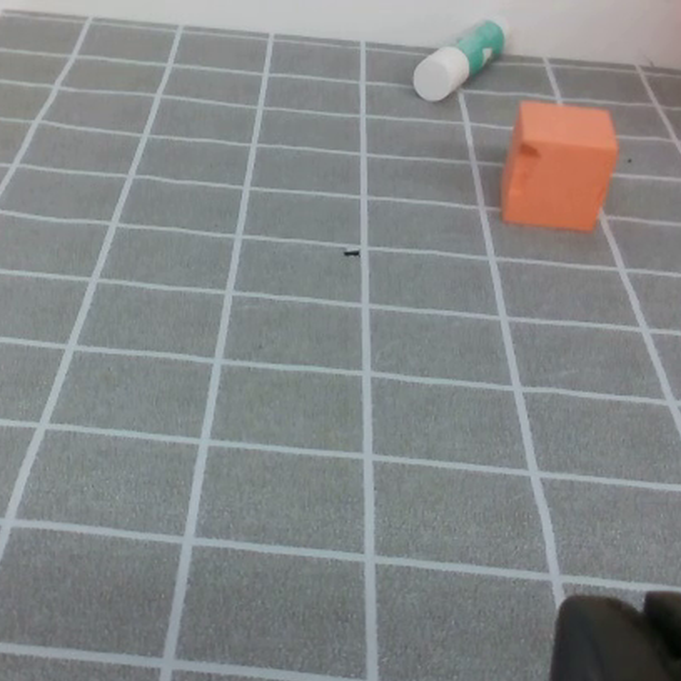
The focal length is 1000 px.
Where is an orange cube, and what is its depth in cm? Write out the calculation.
Position in the image: (563, 149)
Edge pixels: (552, 226), (567, 107)
Apparent size = sqrt((567 - 552)**2 + (226 - 107)**2) = 120 px
Actual size ~ 4.9 cm
Depth = focal length * actual size / apparent size = 1000 * 4.9 / 120 = 40.8 cm
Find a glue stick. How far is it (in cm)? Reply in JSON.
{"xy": [448, 67], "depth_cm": 49.9}
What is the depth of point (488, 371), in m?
0.341
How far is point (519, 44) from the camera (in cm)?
55.4
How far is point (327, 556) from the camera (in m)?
0.275
